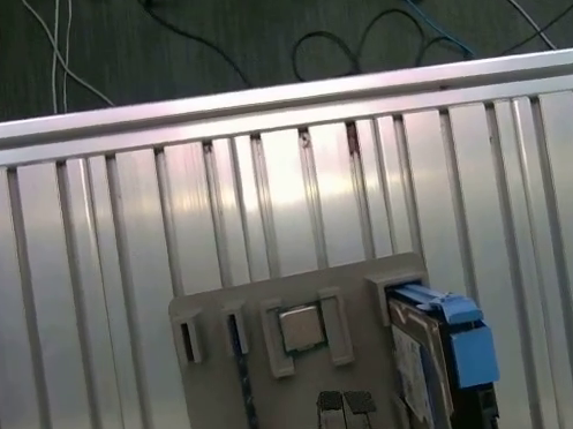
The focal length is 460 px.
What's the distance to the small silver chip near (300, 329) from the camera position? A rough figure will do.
~36 cm
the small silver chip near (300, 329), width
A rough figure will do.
~3 cm
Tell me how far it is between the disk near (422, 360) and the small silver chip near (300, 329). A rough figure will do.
~12 cm
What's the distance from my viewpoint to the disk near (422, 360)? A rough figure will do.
~26 cm
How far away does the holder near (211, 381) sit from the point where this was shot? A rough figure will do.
~36 cm
